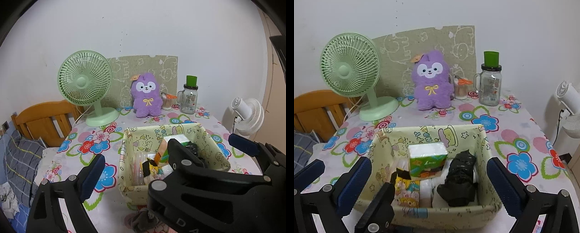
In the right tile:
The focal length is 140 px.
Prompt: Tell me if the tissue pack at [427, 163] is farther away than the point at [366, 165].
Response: Yes.

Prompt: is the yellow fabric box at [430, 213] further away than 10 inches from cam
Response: No.

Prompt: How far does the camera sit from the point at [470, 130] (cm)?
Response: The depth is 24.3 centimetres.

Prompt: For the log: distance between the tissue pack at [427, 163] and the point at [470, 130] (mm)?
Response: Looks like 99 millimetres.

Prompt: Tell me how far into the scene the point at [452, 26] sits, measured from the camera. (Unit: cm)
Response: 46.2 centimetres or so.

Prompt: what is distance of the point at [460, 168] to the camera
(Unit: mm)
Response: Around 216 millimetres.

